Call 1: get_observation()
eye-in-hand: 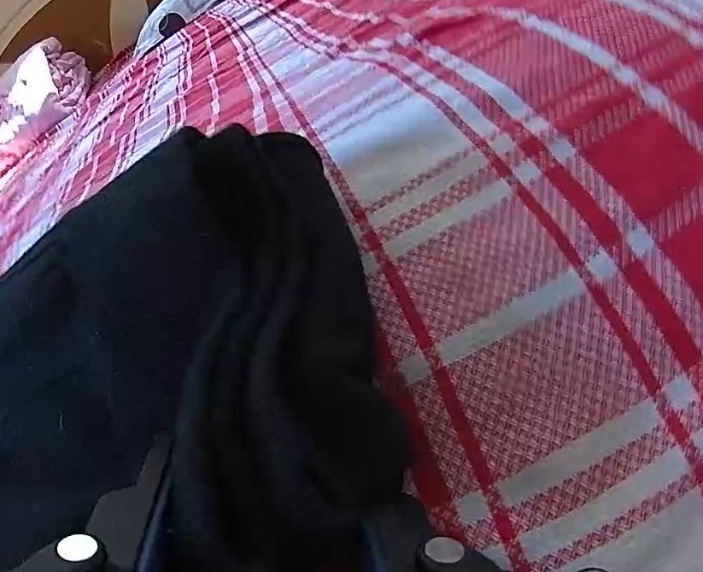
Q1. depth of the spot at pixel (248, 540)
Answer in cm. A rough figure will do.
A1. 10 cm.

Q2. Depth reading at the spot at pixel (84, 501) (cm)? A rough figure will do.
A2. 13 cm.

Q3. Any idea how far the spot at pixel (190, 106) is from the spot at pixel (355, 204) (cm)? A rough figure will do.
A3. 43 cm.

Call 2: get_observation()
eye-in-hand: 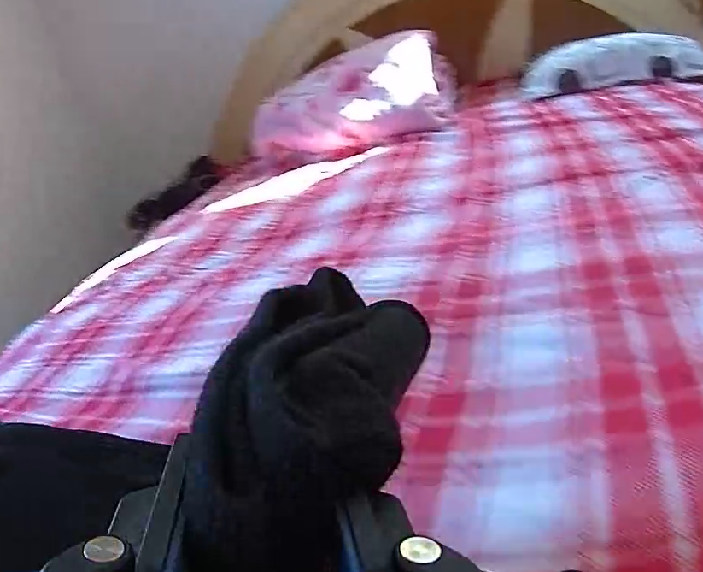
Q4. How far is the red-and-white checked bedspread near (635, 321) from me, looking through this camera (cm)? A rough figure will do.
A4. 37 cm.

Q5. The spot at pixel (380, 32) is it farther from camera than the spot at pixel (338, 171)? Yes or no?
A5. Yes.

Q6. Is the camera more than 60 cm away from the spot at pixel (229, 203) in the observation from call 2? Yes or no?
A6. Yes.

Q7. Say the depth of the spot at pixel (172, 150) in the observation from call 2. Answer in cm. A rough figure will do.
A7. 200 cm.

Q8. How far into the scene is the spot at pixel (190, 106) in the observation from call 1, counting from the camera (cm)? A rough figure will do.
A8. 54 cm.

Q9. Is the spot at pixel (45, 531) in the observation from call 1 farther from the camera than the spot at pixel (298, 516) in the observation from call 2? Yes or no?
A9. Yes.

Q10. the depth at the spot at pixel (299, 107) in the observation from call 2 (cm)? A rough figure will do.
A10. 132 cm.

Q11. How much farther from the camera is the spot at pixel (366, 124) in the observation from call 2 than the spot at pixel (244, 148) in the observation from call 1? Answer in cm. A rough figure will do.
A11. 108 cm.

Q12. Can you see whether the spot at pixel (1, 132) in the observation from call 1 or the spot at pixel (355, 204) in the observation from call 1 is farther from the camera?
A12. The spot at pixel (1, 132) in the observation from call 1.

